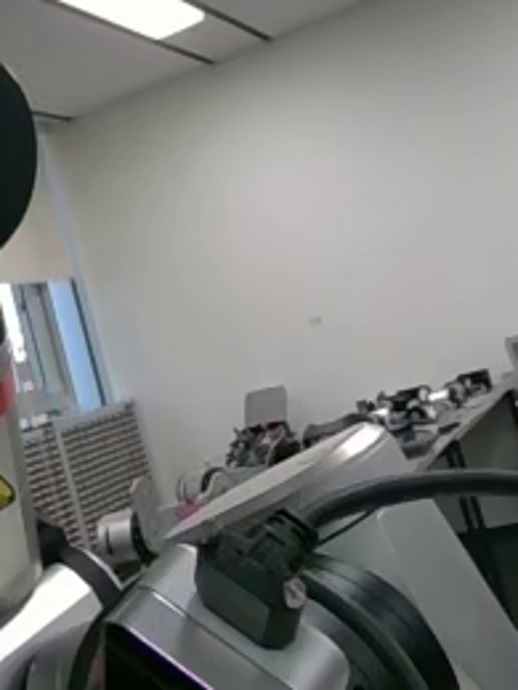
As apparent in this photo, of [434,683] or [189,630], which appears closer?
[189,630]

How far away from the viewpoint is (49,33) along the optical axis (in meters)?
4.437

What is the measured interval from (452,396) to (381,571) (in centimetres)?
415.2

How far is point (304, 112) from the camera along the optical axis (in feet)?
17.466

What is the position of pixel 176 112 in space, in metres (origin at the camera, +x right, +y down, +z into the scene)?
(-0.445, -1.266, 5.600)

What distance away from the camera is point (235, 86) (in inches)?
215.39

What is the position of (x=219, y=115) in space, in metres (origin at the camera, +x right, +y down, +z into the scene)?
(-0.210, -1.225, 5.503)

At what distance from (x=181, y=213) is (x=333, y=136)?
91.0 cm

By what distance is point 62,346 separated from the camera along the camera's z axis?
558.5 centimetres

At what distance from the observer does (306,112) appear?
532.5 cm

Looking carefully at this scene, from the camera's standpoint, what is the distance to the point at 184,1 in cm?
454.0

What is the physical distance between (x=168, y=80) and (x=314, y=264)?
1.315m

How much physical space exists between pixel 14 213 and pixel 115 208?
536.3cm

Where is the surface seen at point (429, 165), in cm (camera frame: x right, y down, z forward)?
(80.6, -86.7, 509.7)

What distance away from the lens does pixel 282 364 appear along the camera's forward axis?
17.543ft

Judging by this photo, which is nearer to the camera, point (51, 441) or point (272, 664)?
point (272, 664)

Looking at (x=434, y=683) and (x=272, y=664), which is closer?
(x=272, y=664)

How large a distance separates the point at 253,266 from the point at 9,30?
5.876 ft

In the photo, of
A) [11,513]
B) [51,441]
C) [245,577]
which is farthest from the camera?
[51,441]

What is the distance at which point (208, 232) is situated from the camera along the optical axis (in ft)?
18.089

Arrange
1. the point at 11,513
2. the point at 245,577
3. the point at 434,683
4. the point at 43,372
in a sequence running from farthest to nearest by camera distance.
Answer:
the point at 43,372
the point at 11,513
the point at 434,683
the point at 245,577

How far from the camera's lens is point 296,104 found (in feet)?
17.526
